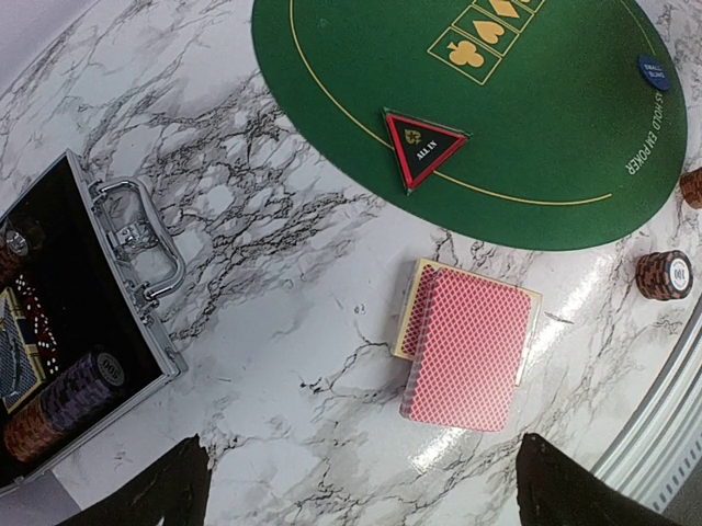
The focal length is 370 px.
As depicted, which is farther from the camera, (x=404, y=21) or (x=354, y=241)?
(x=404, y=21)

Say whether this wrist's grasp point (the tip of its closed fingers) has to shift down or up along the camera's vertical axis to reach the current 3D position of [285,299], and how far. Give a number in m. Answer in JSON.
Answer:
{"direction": "up", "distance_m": 0.033}

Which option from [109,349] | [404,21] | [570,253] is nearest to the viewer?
[109,349]

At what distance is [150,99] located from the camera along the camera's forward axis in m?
0.27

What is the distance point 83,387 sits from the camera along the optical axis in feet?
0.63

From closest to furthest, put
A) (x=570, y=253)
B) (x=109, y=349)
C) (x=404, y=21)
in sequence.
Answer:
(x=109, y=349)
(x=570, y=253)
(x=404, y=21)

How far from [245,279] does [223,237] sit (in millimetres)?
35

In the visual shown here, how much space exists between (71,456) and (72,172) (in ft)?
0.78

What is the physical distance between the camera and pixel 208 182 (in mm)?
257

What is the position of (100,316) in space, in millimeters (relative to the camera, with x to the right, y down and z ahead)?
(-190, 34, 227)

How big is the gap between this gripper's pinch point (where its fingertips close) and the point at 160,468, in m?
0.05

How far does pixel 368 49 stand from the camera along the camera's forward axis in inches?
10.75

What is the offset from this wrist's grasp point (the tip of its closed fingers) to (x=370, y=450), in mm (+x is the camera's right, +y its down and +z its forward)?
(8, 72, 143)

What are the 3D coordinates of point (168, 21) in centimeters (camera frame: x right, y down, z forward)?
(-18.9, -24.9, 27.9)

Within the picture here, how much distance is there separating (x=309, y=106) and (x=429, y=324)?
7.24 inches

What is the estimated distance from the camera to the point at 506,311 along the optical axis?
0.702ft

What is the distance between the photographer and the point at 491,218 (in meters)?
0.26

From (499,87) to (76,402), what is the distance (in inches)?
16.00

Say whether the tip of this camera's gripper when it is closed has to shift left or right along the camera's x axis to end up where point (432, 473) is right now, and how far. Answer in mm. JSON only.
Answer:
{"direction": "right", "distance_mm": 53}

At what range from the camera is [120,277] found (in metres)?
0.21

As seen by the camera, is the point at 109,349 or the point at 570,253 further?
the point at 570,253

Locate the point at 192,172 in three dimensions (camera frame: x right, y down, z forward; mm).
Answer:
(-126, -75, 258)

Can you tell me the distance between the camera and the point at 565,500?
6.4 cm

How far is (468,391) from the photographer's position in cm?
20.8

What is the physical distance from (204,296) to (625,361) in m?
0.34

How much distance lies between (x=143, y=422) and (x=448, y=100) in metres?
0.35

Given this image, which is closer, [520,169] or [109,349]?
[109,349]
